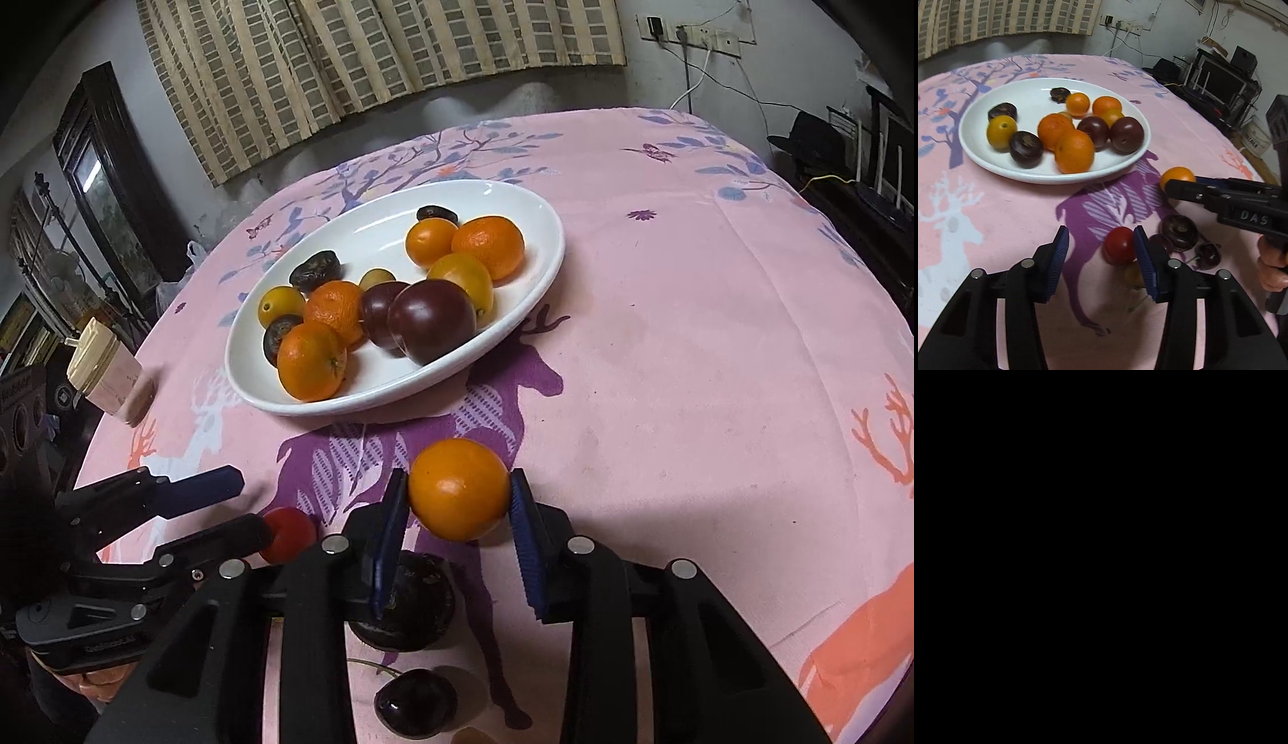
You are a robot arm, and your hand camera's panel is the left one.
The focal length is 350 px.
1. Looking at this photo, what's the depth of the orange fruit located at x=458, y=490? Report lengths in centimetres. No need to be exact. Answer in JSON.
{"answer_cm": 10}
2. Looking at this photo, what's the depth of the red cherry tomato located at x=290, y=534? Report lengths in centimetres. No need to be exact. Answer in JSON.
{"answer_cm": 13}
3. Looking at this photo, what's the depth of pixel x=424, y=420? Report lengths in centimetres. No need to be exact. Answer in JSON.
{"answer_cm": 17}
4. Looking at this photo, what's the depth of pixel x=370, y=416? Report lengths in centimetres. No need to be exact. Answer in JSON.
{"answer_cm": 18}
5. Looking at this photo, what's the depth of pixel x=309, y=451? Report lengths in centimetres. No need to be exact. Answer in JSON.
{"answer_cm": 18}
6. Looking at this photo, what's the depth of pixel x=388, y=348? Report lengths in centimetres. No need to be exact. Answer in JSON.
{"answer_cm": 20}
